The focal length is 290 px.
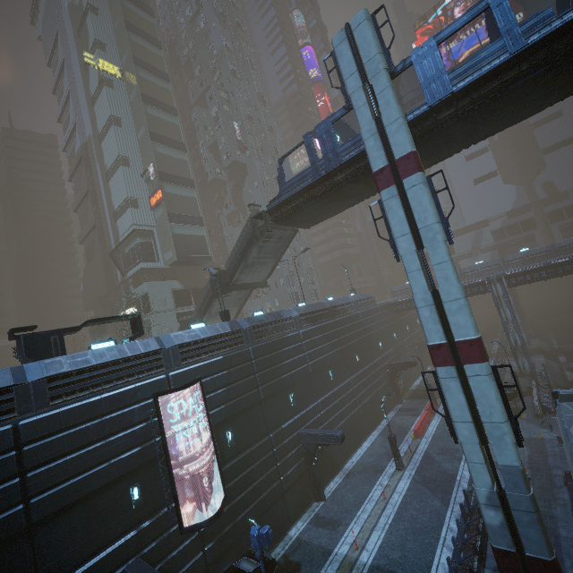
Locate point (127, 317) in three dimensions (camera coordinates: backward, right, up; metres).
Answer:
(-17.56, -9.74, -1.89)

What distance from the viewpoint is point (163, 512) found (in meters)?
13.5

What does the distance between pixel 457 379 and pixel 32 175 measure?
10659 cm

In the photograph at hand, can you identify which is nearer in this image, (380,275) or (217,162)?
(217,162)

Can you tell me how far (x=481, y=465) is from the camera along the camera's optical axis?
12.7 m

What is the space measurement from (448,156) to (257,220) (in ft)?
43.7

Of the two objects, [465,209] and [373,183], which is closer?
[373,183]

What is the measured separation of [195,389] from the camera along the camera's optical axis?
53.5 feet

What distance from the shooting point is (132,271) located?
37750mm

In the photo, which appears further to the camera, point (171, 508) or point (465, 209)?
point (465, 209)

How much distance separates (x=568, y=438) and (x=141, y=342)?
914 inches

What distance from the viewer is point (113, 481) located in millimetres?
12555

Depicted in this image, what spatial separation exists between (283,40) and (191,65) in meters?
34.3

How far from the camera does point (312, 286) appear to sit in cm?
5356

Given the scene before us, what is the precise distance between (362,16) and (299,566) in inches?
1149

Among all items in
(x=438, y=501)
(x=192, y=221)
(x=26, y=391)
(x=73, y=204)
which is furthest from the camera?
(x=73, y=204)

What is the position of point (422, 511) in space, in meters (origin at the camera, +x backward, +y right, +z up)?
(-17.17, 8.13, -13.50)

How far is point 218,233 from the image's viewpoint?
58.1 m

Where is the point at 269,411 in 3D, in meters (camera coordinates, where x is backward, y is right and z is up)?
(-20.06, -1.22, -8.75)

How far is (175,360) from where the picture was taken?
53.6 ft

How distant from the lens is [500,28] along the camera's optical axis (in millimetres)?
12133

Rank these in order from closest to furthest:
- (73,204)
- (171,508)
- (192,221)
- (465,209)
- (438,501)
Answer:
(171,508) < (438,501) < (192,221) < (73,204) < (465,209)

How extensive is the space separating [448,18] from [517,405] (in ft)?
286
